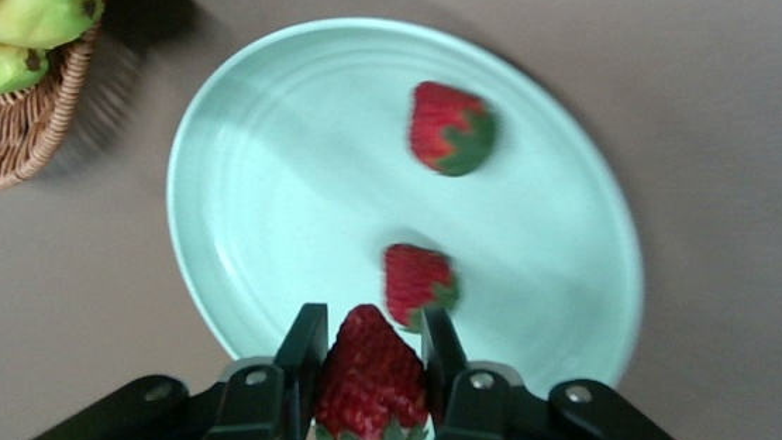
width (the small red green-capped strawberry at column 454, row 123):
30 mm
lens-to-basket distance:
276 mm
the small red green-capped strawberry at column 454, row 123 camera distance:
183 mm
